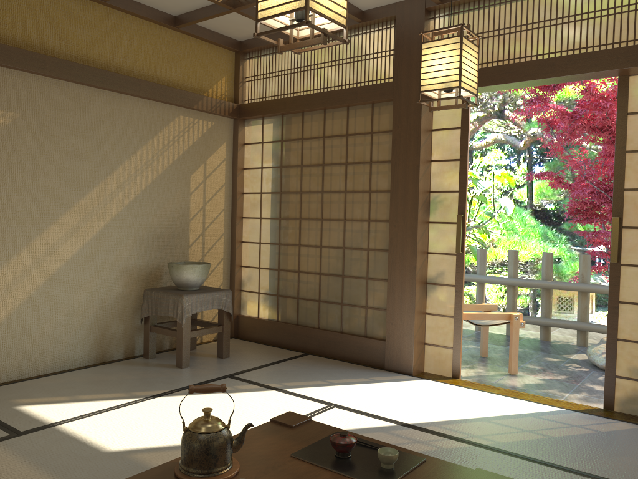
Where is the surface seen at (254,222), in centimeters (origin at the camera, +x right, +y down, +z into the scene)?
(-65, -17, 558)

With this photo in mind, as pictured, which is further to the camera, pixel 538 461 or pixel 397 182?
pixel 397 182

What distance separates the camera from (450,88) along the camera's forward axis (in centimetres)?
265

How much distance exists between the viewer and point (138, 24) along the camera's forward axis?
185 inches

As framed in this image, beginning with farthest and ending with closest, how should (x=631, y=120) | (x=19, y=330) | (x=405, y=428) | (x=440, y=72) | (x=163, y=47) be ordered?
1. (x=163, y=47)
2. (x=19, y=330)
3. (x=631, y=120)
4. (x=405, y=428)
5. (x=440, y=72)

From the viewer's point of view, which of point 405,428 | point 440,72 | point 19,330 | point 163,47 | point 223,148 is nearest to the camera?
point 440,72

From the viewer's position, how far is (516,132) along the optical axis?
32.2 ft

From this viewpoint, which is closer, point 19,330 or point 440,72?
point 440,72

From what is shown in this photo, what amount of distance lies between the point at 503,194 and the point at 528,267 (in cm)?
136

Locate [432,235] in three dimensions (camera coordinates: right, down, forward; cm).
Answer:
(92, -3, 452)

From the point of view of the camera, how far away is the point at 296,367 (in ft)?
14.9

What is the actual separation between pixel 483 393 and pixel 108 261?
123 inches

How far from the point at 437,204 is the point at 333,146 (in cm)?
111

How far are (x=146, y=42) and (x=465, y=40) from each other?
10.3 feet

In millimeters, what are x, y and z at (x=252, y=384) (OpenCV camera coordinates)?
(-485, 1059, 4038)

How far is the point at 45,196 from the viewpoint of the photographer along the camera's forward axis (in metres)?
4.14

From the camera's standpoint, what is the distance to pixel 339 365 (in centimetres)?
466

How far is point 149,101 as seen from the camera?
4.82m

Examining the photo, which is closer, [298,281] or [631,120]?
[631,120]

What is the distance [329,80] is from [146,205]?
1.97 m

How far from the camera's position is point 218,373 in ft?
14.1

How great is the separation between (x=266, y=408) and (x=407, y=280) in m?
1.57

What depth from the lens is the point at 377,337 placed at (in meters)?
4.71
